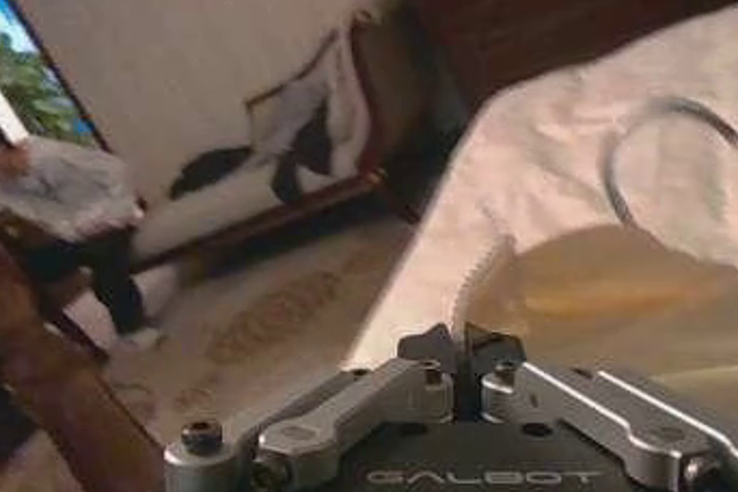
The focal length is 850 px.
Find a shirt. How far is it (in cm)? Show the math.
Pixel: (74, 193)
Edges: (49, 229), (69, 143)
Size in pixels = sqrt((69 - 49)^2 + (229 - 143)^2) = 88 px
Actual size: about 40.6 cm
Distance = focal length * actual size / size in pixels = 850 * 40.6 / 88 = 392.2 cm
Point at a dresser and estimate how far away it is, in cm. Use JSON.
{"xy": [506, 3], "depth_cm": 323.2}
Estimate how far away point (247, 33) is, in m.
4.184
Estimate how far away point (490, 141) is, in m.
1.609
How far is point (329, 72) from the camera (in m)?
3.389
